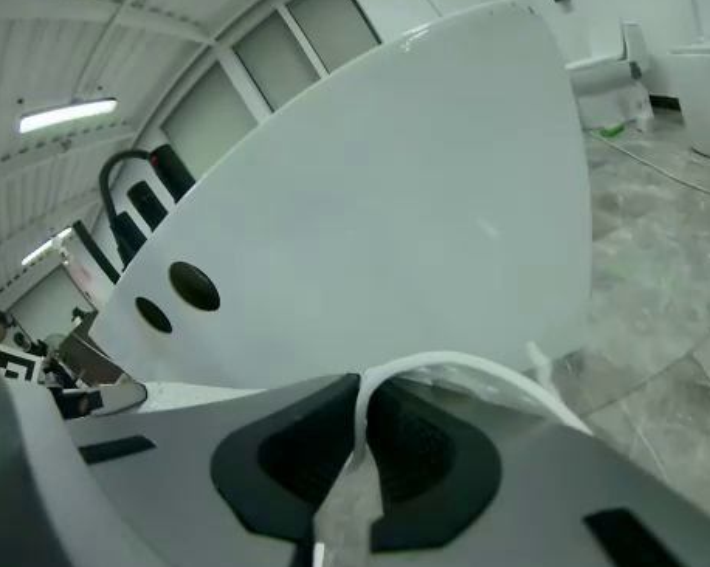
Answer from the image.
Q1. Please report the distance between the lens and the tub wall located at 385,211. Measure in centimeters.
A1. Approximately 24.4 centimeters.

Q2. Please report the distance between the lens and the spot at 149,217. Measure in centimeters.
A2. Approximately 31.0 centimeters.

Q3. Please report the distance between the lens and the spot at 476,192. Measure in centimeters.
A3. Approximately 21.7 centimeters.

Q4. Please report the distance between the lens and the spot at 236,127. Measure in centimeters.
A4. Approximately 271.0 centimeters.

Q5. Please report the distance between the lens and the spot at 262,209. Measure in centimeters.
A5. Approximately 26.1 centimeters.

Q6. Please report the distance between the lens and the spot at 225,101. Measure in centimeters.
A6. Approximately 248.0 centimeters.

